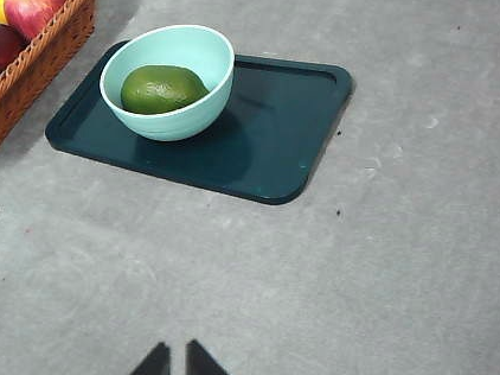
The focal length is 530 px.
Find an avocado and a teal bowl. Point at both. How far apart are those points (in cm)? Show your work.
Avocado: pixel (156, 89), depth ≈ 46.3 cm
Teal bowl: pixel (196, 48), depth ≈ 49.9 cm
Gap in the image plane ≈ 6.0 cm
Depth gap = 49.9 − 46.3 = 3.6 cm
Distance = √(gap in the image plane² + depth gap²) = √(6.0² + 3.6²) = 7.0 cm
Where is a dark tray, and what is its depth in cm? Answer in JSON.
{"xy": [256, 154], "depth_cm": 45.9}
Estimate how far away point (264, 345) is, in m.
0.361
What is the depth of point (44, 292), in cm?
42.7
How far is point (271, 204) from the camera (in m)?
0.427
